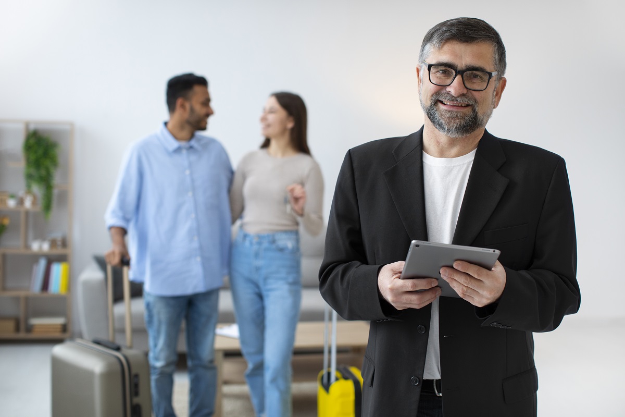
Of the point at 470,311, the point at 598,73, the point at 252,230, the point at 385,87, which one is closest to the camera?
the point at 470,311

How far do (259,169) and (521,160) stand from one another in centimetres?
149

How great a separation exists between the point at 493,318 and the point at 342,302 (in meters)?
0.29

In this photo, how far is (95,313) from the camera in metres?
3.58

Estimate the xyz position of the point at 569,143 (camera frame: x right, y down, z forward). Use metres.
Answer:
(0.85, -0.22, 1.90)

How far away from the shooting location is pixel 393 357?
1.10 metres

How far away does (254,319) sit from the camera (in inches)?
94.2

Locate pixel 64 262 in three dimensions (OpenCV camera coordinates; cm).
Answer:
(-186, 41, 430)

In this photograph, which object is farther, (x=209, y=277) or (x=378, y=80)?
(x=378, y=80)

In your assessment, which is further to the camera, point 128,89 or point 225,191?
point 128,89

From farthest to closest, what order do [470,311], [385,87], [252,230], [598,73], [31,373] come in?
[385,87] → [31,373] → [252,230] → [598,73] → [470,311]

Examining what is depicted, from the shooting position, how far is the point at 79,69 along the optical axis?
444 cm

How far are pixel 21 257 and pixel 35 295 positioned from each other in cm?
34

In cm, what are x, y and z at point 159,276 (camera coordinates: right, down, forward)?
(-63, 27, 234)

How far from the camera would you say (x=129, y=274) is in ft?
8.23

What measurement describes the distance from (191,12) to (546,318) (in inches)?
161

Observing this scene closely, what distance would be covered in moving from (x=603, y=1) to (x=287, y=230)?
4.57 feet

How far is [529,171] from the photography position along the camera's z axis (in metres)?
1.08

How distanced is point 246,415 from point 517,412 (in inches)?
80.5

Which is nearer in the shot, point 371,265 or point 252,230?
point 371,265

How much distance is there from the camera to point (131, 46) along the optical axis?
445cm

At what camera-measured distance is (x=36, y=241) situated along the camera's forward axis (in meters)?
4.30

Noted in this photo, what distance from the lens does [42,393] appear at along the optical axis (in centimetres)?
320
